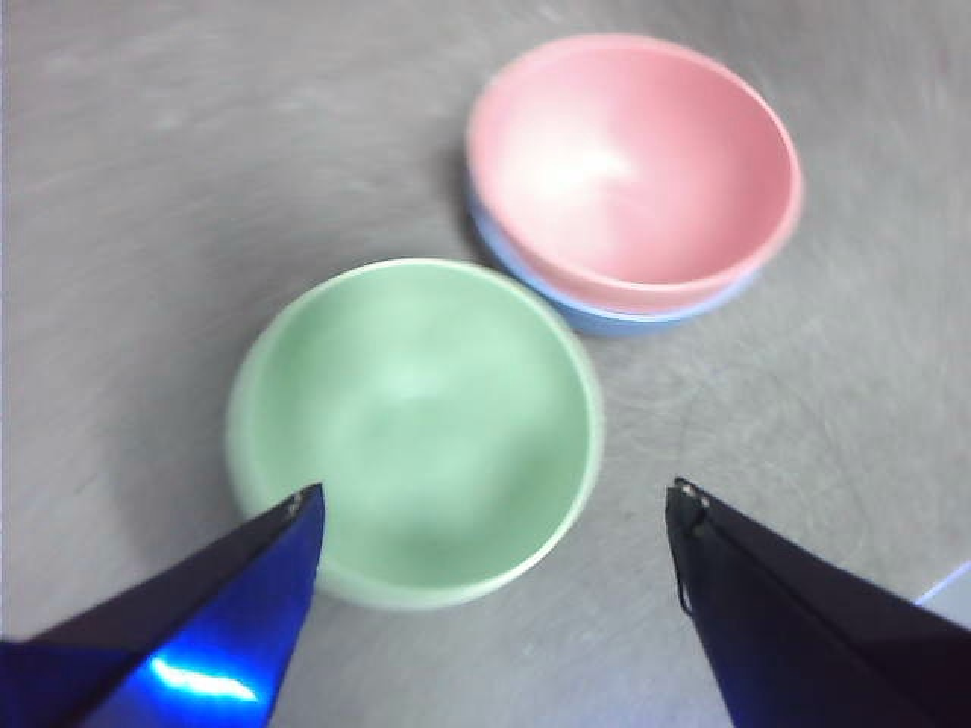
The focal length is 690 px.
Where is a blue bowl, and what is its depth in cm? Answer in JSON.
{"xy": [598, 322], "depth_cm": 33.5}
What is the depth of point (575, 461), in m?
0.297
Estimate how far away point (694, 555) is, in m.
0.099
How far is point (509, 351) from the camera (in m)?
0.338
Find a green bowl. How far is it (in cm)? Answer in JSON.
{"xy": [419, 387], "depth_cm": 36.3}
